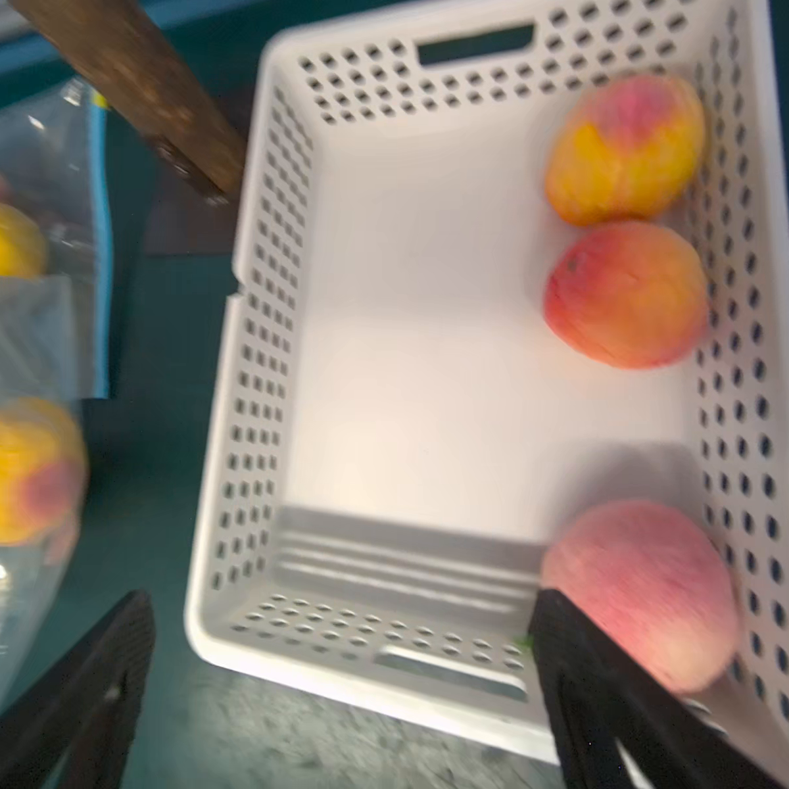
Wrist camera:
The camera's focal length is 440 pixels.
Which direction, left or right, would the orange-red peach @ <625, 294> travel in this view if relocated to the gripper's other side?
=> left
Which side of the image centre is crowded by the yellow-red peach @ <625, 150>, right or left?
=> right
